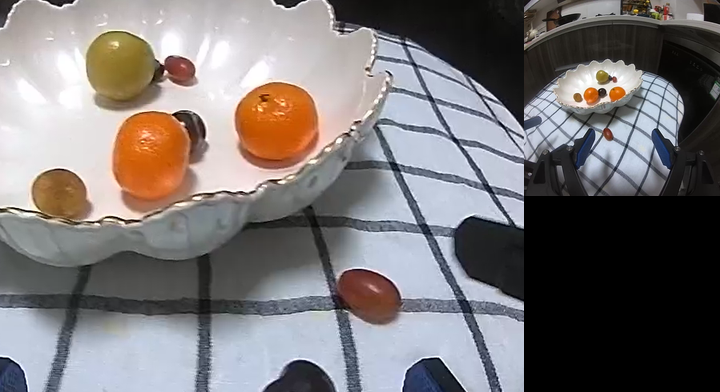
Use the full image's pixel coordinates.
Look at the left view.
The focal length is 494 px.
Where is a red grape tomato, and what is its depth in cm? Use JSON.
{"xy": [369, 294], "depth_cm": 19.9}
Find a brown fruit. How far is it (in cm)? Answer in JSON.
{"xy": [58, 192], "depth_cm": 22.9}
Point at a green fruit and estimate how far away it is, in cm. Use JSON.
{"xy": [121, 64], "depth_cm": 30.1}
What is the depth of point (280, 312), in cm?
20.9
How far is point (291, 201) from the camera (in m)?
0.200
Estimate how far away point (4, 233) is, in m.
0.168
